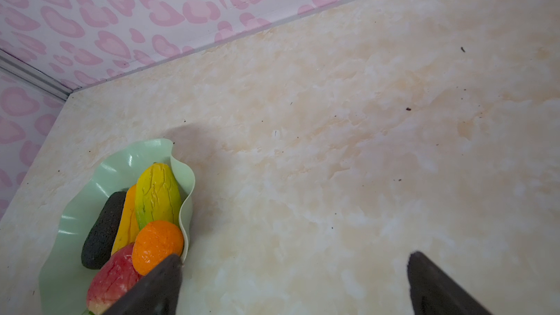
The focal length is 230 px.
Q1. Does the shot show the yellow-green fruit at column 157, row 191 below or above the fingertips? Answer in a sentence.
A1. In the shot, the yellow-green fruit at column 157, row 191 is above the fingertips.

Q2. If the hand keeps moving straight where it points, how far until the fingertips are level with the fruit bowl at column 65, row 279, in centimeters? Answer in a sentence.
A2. The fingertips would come level with the fruit bowl at column 65, row 279 after a forward move of 12.4 centimeters.

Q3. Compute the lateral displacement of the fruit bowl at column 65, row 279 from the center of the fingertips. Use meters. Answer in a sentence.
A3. The lateral offset of the fruit bowl at column 65, row 279 from the gripper fingertips is 0.284 meters to the left.

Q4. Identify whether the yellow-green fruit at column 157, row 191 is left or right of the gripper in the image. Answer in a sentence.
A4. With respect to the fingers, the yellow-green fruit at column 157, row 191 is located on the left.

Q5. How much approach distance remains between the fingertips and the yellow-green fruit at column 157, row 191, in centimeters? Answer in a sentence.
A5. The remaining forward travel before the fingers are even with the yellow-green fruit at column 157, row 191 is 16.4 centimeters.

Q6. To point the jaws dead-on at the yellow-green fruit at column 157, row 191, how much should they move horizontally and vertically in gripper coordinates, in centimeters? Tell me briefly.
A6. It's 16.2 centimeters to the left and 10.0 centimeters down.

